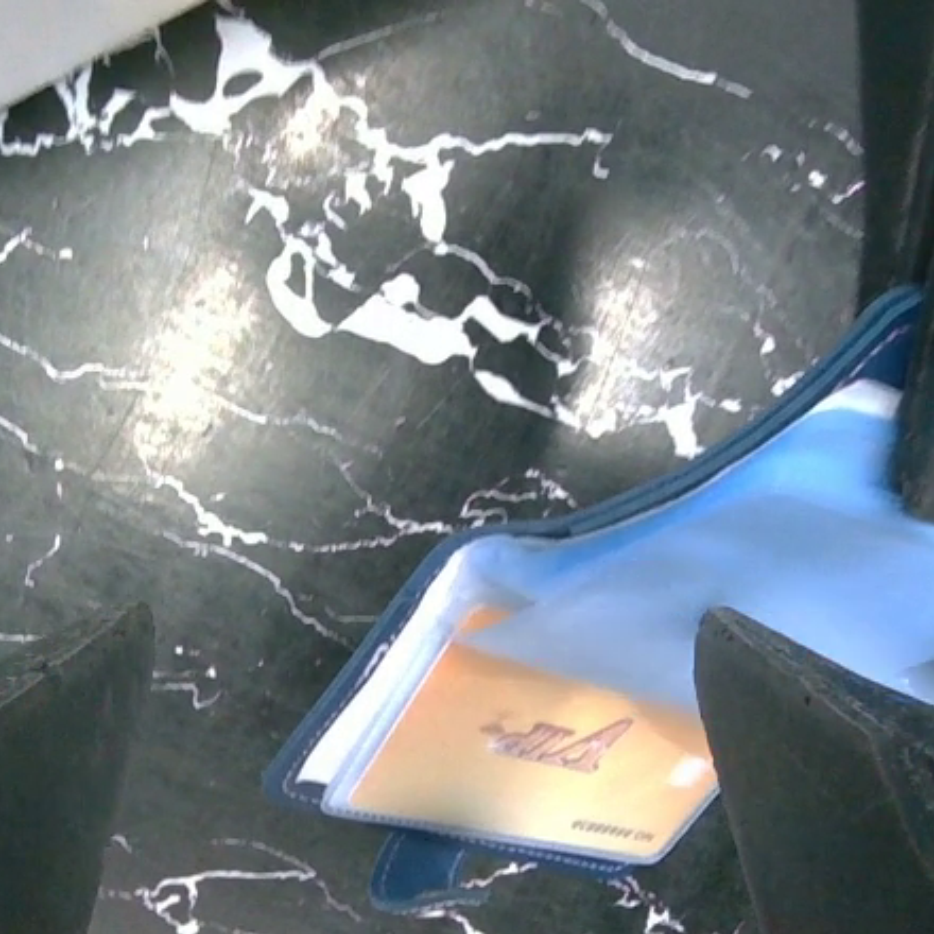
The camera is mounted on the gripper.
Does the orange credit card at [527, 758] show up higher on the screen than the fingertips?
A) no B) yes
A
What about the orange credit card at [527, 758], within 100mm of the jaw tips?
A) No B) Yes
B
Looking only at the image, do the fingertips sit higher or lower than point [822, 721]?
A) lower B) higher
B
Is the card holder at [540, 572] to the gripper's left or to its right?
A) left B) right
B
